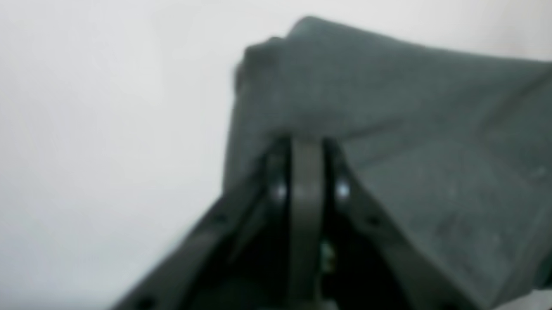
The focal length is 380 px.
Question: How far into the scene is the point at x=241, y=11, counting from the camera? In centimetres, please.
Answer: approx. 9.6 cm

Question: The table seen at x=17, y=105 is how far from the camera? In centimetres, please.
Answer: approx. 7.5 cm

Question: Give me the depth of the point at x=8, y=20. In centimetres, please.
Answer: approx. 7.3 cm

